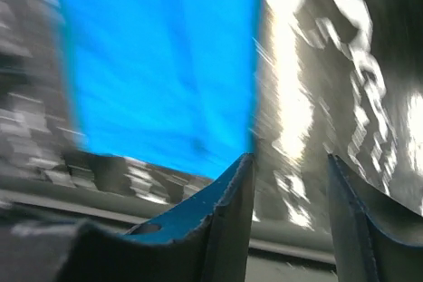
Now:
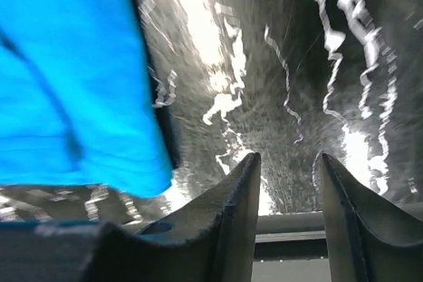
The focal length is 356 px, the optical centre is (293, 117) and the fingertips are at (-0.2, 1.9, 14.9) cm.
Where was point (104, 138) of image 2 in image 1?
[216, 142]
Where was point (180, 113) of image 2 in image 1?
[263, 136]
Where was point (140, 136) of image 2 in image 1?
[237, 145]
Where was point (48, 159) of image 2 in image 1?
[182, 150]
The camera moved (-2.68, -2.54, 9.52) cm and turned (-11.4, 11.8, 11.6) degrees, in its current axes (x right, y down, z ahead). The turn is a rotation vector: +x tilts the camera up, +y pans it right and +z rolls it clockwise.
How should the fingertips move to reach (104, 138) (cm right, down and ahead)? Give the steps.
In image 1: (216, 142)
Lens distortion: small
With the camera's turn undone = (216, 142) rotated by (11.4, -11.8, -11.6) degrees = (134, 94)
Parallax in y = 94 - 138 = -44 px
Pixels from centre = 94 - 117 = -23 px
Depth = (focal length * move down - pixels from centre * move ahead) / parallax = (356 * (-2.54) - (-23) * 9.52) / (-44) = (-904.24 - (-218.96)) / (-44) = -685.28 / (-44) = 15.6 cm
Right of the camera = (x - centre x) * depth / focal length = (104 - 293) * 15.6 / 356 = -8.3 cm
Down from the camera = (y - centre y) * depth / focal length = (138 - 117) * 15.6 / 356 = 0.9 cm
Offset = (right, down, depth) - fingertips = (-8.3, 0.9, 15.6) - (-0.2, 1.9, 14.9) = (-8.1, -1.0, 0.7) cm
Would the fingertips close on that exact spot? no
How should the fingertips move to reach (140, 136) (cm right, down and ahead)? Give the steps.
In image 1: (237, 145)
Lens distortion: small
With the camera's turn undone = (237, 145) rotated by (11.4, -11.8, -11.6) degrees = (158, 93)
Parallax in y = 93 - 136 = -43 px
Pixels from centre = 93 - 117 = -24 px
Depth = (focal length * move down - pixels from centre * move ahead) / parallax = (356 * (-2.54) - (-24) * 9.52) / (-43) = (-904.24 - (-228.48)) / (-43) = -675.76 / (-43) = 15.7 cm
Right of the camera = (x - centre x) * depth / focal length = (140 - 293) * 15.7 / 356 = -6.7 cm
Down from the camera = (y - centre y) * depth / focal length = (136 - 117) * 15.7 / 356 = 0.8 cm
Offset = (right, down, depth) - fingertips = (-6.7, 0.8, 15.7) - (-0.2, 1.9, 14.9) = (-6.5, -1.1, 0.8) cm
Would the fingertips close on that exact spot? no
